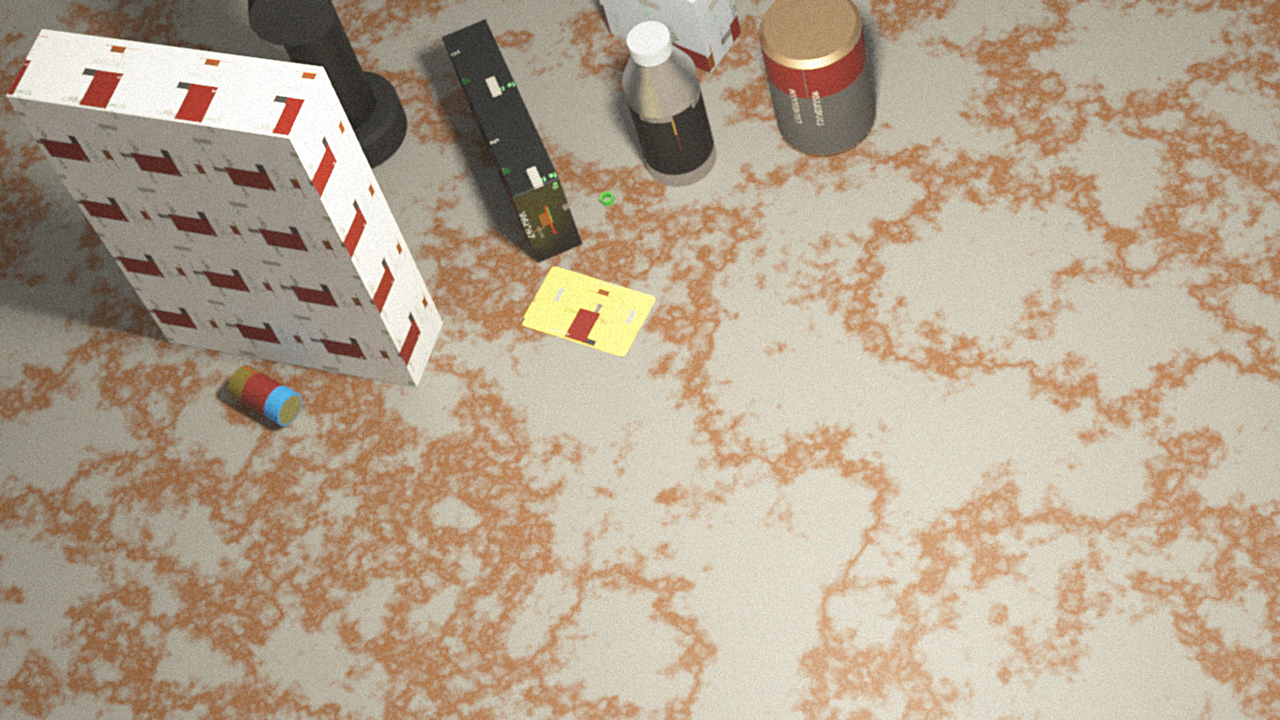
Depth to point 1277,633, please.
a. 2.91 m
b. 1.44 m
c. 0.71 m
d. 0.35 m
b. 1.44 m
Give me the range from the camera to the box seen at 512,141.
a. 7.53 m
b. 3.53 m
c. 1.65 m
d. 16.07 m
c. 1.65 m
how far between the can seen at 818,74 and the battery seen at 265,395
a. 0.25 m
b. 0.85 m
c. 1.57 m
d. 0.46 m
d. 0.46 m
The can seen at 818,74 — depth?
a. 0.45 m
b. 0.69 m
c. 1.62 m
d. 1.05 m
c. 1.62 m
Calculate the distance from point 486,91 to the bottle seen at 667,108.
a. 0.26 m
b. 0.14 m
b. 0.14 m
